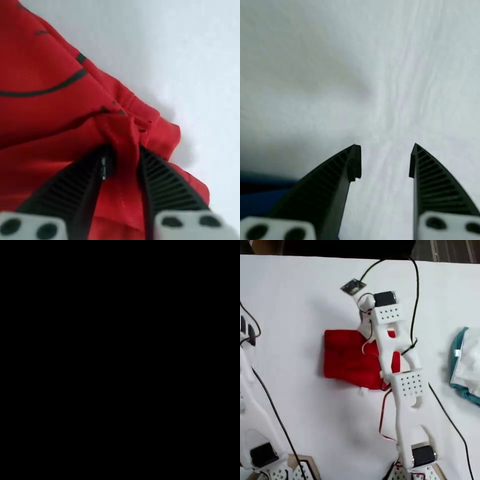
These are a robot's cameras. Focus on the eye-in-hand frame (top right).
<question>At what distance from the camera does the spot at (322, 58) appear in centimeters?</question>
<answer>About 14.8 centimetres.</answer>
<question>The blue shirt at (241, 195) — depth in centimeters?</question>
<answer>The depth is 16.6 centimetres.</answer>
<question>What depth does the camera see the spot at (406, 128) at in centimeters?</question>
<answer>Looks like 16.3 centimetres.</answer>
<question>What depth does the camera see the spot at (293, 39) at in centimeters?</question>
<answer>Maybe 14.5 centimetres.</answer>
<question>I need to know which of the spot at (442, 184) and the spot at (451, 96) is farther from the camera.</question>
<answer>The spot at (451, 96) is more distant.</answer>
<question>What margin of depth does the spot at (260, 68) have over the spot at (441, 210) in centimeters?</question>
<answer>Close to 7.2 centimetres.</answer>
